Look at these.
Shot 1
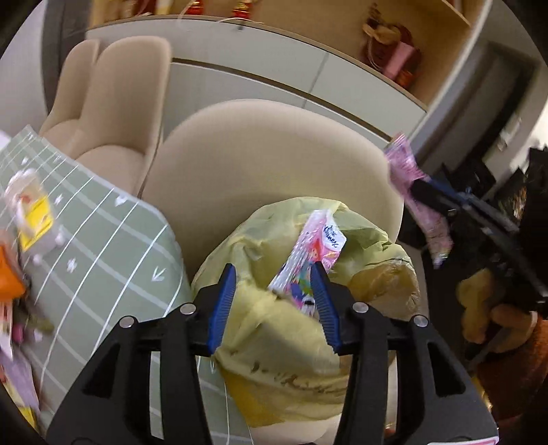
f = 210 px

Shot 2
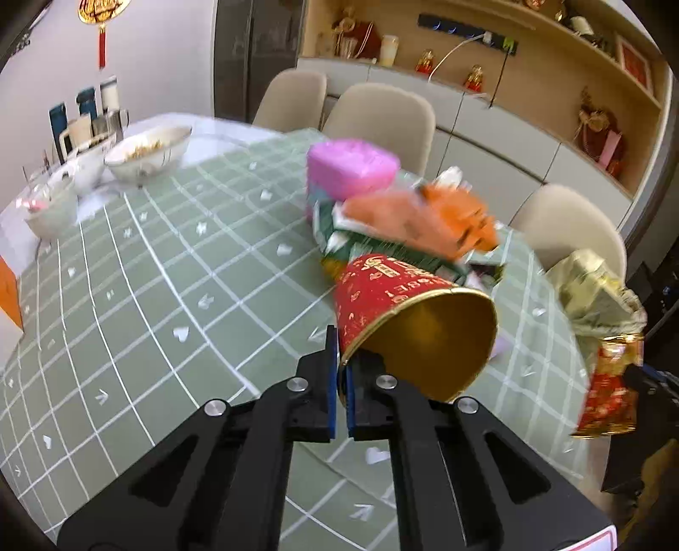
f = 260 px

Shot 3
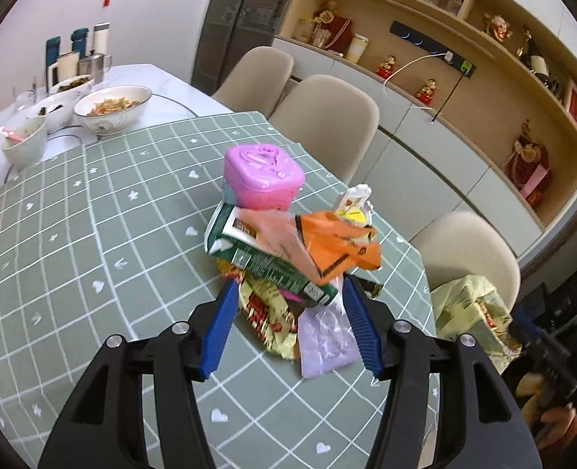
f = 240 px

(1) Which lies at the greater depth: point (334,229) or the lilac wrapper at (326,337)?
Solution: the lilac wrapper at (326,337)
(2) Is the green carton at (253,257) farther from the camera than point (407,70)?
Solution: no
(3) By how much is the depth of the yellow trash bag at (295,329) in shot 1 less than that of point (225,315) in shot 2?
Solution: 7.1 centimeters
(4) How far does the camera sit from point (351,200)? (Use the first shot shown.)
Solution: 27.3 centimeters
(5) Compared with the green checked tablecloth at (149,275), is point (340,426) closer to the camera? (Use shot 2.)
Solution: yes
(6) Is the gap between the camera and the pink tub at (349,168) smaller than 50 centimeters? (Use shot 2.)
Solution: yes
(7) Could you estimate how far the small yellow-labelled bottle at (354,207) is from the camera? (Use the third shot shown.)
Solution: 34.2 centimeters
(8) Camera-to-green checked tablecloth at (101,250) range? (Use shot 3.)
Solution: 20.9 centimeters
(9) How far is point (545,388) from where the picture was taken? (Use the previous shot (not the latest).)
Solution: 18.4 centimeters
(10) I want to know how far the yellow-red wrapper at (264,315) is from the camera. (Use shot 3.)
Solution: 22.7 centimeters
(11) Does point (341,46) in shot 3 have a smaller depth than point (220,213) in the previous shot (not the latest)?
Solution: no
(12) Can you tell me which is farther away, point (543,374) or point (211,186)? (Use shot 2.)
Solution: point (211,186)
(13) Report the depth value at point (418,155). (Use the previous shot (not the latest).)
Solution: 79.3 centimeters
